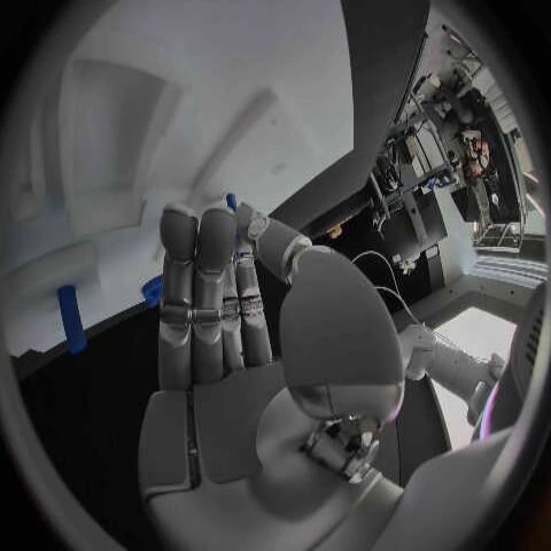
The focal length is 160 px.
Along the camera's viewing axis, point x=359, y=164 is 24.0 cm out.
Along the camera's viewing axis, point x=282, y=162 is 12.4 cm out.
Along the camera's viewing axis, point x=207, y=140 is 7.0 cm out.
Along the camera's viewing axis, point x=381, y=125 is 13.4 cm out.
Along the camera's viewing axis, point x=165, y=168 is 6.8 cm out.
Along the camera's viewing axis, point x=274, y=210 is 26.1 cm out.
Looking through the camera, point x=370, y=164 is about 26.9 cm away.
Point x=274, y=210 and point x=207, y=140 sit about 19.8 cm from each other.
